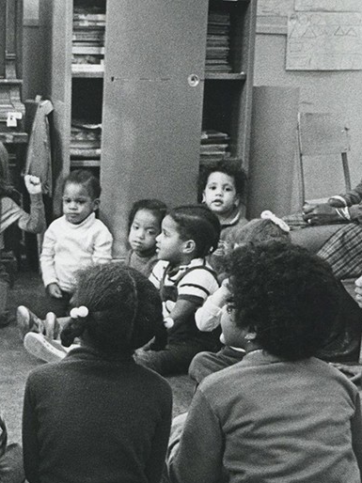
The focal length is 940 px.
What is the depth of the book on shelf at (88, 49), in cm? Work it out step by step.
Edges: (71, 48), (104, 50)
Real size ≈ 15.3 cm
Size in pixels = √((104 − 71)² + (50 − 48)²) = 33 px
Distance from the camera = focal length × real size ÷ size in pixels = 940 × 15.3 ÷ 33 = 435.8 cm
